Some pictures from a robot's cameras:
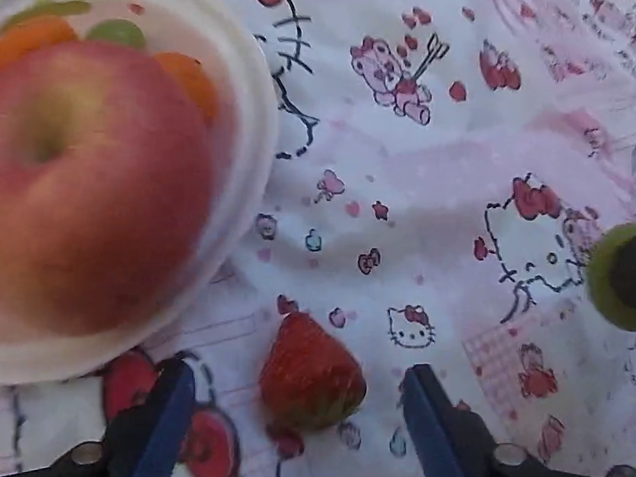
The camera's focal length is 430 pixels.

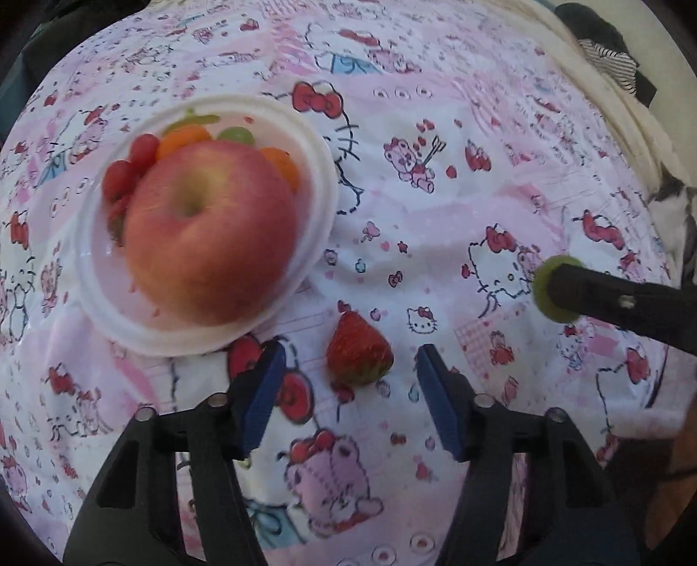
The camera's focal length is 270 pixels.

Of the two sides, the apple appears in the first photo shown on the left.
